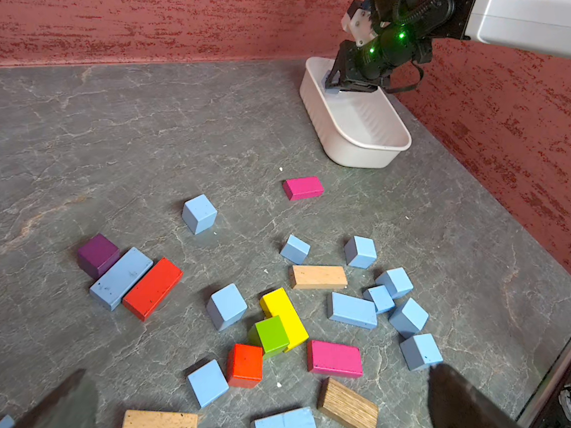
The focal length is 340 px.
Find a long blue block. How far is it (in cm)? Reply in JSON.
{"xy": [351, 310], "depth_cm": 41.7}
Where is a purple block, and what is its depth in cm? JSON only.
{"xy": [97, 254], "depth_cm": 34.5}
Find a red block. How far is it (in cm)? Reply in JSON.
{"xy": [161, 279], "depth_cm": 36.5}
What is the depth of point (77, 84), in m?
0.522
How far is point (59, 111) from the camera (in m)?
0.478
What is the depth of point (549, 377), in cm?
47.4
